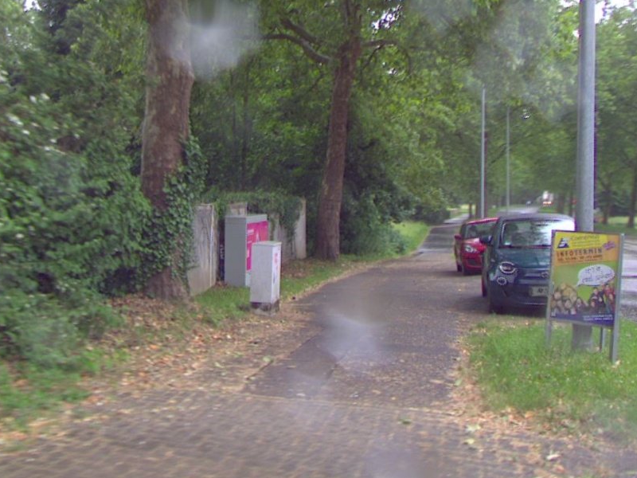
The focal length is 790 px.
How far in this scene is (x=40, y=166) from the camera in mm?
7246

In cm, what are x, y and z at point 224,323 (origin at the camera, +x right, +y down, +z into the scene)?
(-119, 103, 990)

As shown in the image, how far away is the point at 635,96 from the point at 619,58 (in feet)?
15.3

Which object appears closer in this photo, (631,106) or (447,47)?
(447,47)

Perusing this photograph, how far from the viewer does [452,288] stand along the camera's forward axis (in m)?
17.0

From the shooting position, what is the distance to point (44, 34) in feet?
26.8

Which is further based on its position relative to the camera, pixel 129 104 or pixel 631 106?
pixel 631 106

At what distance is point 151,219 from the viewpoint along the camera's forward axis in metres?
10.5

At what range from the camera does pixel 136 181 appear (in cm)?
1061

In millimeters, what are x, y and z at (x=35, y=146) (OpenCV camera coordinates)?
(-2712, -857, 7243)

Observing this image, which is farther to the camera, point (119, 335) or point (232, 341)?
point (232, 341)

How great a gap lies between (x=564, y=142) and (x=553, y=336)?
3121 inches

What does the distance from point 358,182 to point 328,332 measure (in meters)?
26.7

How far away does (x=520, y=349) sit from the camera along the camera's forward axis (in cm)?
806

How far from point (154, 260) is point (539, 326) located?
4.81 metres

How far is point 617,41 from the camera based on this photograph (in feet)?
187

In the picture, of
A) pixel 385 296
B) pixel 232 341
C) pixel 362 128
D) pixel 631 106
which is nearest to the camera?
pixel 232 341

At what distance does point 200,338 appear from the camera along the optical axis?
884 cm

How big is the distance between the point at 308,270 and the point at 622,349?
15.0 m

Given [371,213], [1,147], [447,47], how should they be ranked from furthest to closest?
[371,213] > [447,47] > [1,147]

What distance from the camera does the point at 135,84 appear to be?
831 centimetres

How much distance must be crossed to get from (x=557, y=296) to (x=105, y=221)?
15.5 feet

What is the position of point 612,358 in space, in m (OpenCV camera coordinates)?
(2.68, 1.06, 8.09)
